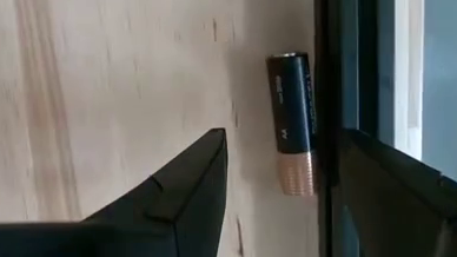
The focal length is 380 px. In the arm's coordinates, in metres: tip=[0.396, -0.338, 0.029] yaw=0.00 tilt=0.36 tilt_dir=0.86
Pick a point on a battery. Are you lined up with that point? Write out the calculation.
Battery: pixel (293, 122)
Going straight down, the gripper lands at: (267, 125)
Offset right in the picture ≈ 0.008 m
Offset up in the picture ≈ 0.002 m
Picture right, in the arm's axes = (cos(yaw), sin(yaw)) = (cos(0.00), sin(0.00)) = (1.000, 0.000)
Picture up, in the arm's axes = (-sin(yaw), cos(yaw)) = (0.000, 1.000)
Move = offset right × picture right + offset up × picture up = 0.008 × (1.000, 0.000) + 0.002 × (0.000, 1.000) = (0.008, 0.002) m
New position = tip + move = (0.396, -0.338) + (0.008, 0.002) = (0.404, -0.336) m
Distance to move = √(0.008² + 0.002²) = 0.008 m
Lined up (within 0.02 m)? 0.008 < 0.02, so yes
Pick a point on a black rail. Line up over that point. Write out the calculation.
Black rail: pixel (328, 20)
Going straight down, the gripper lands at: (267, 125)
Offset right in the picture ≈ 0.021 m
Offset up in the picture ≈ 0.036 m
Picture right, in the arm's axes = (cos(yaw), sin(yaw)) = (cos(0.00), sin(0.00)) = (1.000, 0.000)
Picture up, in the arm's axes = (-sin(yaw), cos(yaw)) = (0.000, 1.000)
Move = offset right × picture right + offset up × picture up = 0.021 × (1.000, 0.000) + 0.036 × (0.000, 1.000) = (0.021, 0.036) m
New position = tip + move = (0.396, -0.338) + (0.021, 0.036) = (0.417, -0.302) m
Distance to move = √(0.021² + 0.036²) = 0.042 m
Lined up before moving (within 0.02 m)? 0.042 ≥ 0.02, so no
